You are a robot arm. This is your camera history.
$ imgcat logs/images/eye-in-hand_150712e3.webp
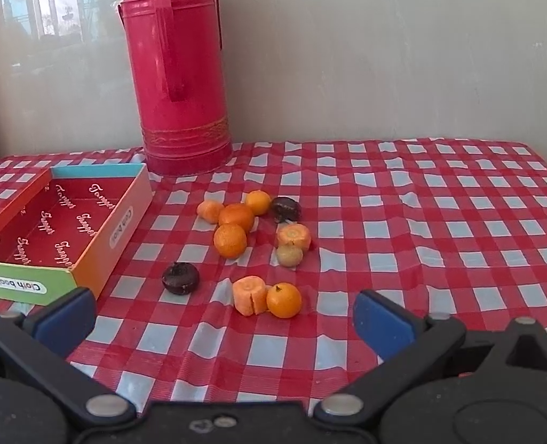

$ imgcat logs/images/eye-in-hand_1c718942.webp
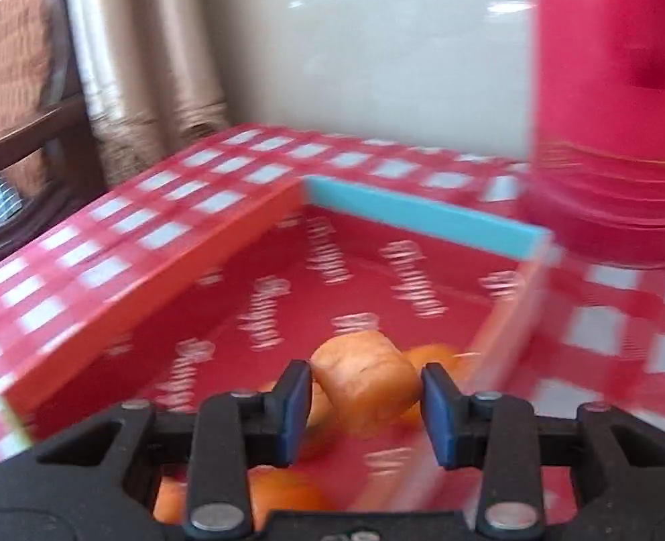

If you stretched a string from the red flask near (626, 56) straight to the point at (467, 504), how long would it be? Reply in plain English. roughly 0.243 m
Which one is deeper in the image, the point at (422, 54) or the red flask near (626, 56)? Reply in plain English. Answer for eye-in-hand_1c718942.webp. The point at (422, 54) is the farther one.
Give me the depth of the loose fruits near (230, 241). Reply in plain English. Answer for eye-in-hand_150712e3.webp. Close to 0.418 m.
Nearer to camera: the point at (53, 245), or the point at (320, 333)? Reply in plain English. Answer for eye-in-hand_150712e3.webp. Should be the point at (320, 333).
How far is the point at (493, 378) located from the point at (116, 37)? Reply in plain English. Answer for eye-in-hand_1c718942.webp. 0.614 m or so.
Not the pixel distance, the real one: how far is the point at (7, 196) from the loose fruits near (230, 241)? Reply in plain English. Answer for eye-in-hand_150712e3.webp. I get 0.443 m.
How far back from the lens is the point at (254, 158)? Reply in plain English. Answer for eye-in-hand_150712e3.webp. Maybe 0.652 m.
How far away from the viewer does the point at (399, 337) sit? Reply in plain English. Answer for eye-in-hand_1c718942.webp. 0.274 m, roughly.
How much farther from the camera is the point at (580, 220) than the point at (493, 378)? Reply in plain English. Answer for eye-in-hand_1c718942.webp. 0.079 m behind.
